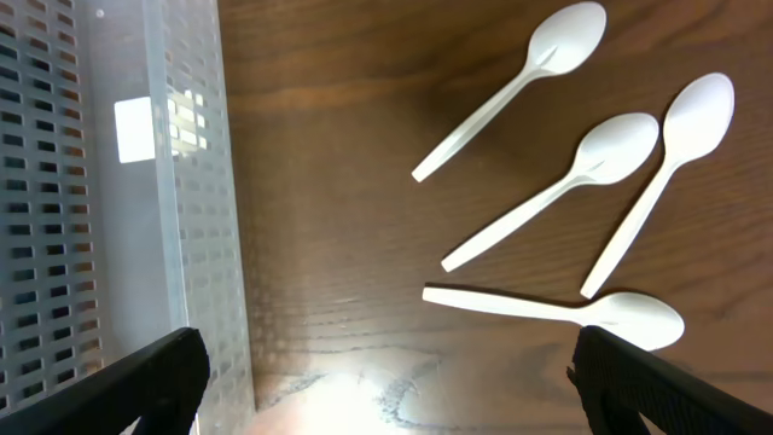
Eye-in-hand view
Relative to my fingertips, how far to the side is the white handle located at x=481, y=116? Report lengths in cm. Around 6.4 cm right.
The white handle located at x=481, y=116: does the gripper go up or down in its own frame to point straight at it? You'd move up.
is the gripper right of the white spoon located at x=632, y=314 no
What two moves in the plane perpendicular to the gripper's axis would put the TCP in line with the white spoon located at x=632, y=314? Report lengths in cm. It's 15.9 cm right and 9.0 cm down.
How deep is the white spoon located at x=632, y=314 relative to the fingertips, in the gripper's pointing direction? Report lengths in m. Still 0.130 m.
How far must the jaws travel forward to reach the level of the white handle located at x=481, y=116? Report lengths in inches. About 7.7 in along the axis.
